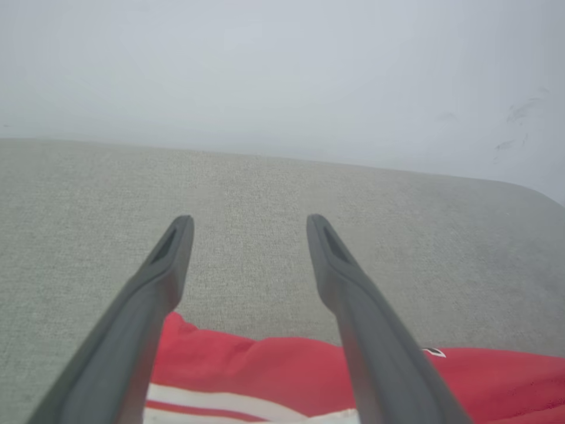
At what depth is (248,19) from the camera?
47.6 centimetres

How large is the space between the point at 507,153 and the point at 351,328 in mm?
922

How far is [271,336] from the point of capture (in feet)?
0.756

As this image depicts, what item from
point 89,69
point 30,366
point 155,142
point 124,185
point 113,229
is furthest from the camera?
point 155,142

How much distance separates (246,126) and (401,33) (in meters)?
0.340

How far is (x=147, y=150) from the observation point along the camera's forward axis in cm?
42.2

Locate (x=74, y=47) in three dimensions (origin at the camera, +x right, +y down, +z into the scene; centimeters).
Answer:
(-35.6, -28.3, 45.2)

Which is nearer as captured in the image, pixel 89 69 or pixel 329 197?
pixel 329 197

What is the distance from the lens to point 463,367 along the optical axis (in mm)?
241

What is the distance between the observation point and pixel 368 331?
67mm

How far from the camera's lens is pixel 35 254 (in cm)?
23.6

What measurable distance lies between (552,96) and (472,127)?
0.647ft

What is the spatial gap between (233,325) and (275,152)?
0.478 m

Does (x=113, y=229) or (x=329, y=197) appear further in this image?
(x=329, y=197)

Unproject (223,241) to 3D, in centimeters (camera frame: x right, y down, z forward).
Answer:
(-6.1, 3.0, 29.3)

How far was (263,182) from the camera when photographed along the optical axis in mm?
398

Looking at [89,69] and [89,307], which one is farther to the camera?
[89,69]

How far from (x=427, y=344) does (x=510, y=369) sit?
6.5 cm

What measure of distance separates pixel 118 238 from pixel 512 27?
782 mm

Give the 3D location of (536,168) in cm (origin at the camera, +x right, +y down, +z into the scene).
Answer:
(70.6, -12.2, 83.1)

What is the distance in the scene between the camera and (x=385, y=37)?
53.7 centimetres

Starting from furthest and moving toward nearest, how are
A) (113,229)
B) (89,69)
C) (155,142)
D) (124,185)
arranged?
(155,142) > (89,69) > (124,185) > (113,229)

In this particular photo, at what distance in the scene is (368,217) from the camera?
1.236 ft
